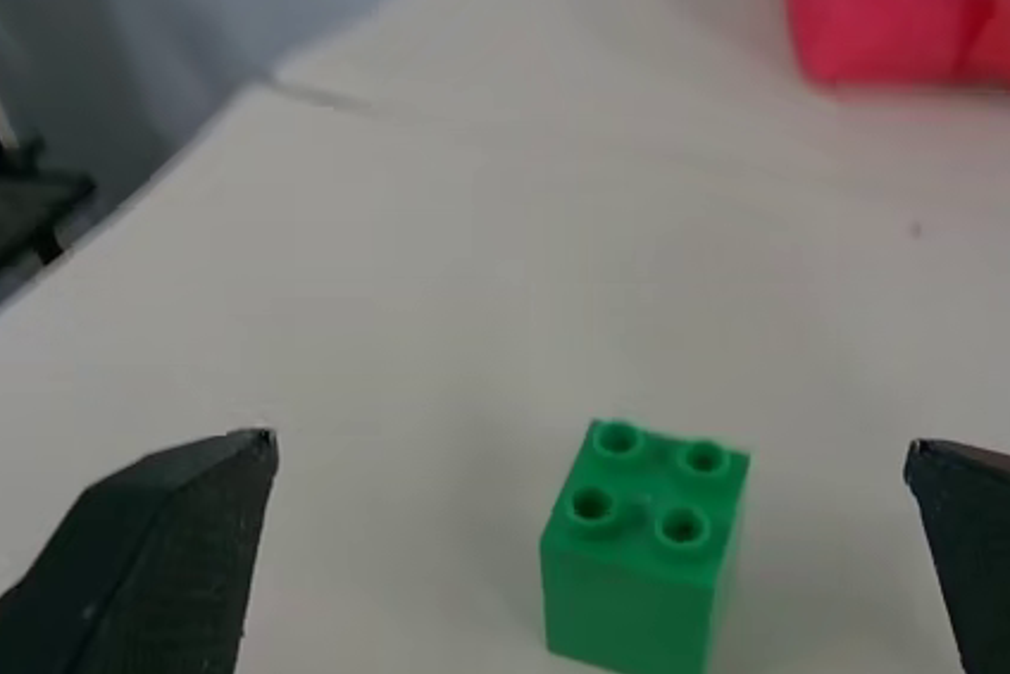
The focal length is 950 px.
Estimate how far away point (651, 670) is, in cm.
16.2
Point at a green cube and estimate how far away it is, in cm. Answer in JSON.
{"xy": [644, 551], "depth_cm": 14.9}
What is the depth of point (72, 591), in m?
0.065
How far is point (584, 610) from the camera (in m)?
0.159
